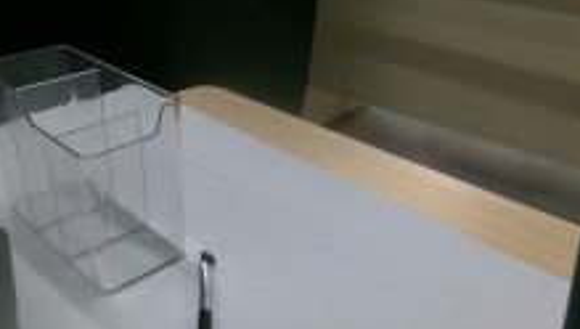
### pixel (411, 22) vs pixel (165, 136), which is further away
pixel (411, 22)

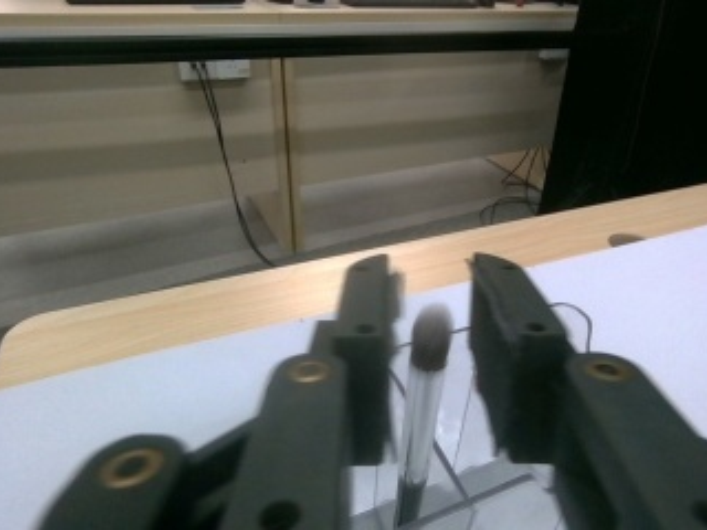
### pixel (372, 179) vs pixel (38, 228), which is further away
pixel (372, 179)

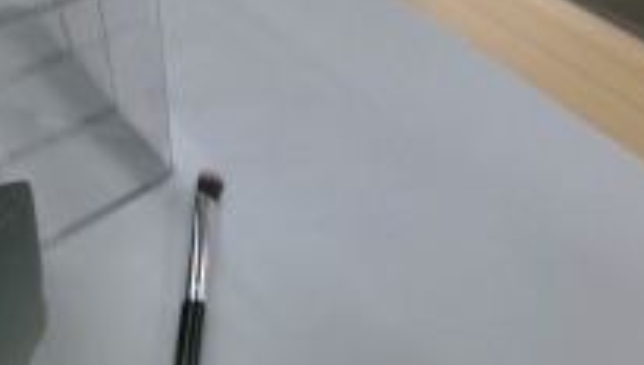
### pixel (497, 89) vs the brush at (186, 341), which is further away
pixel (497, 89)

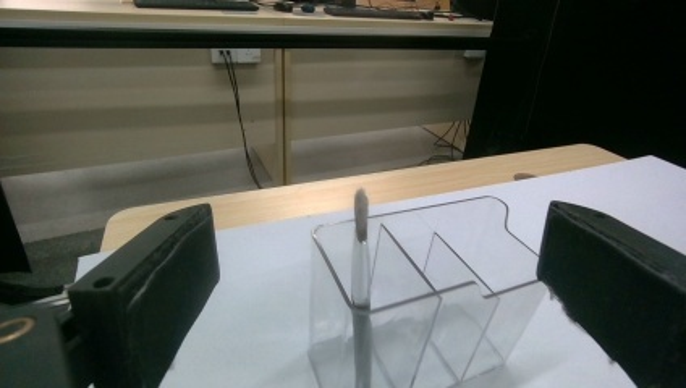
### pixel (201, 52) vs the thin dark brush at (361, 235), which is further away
pixel (201, 52)

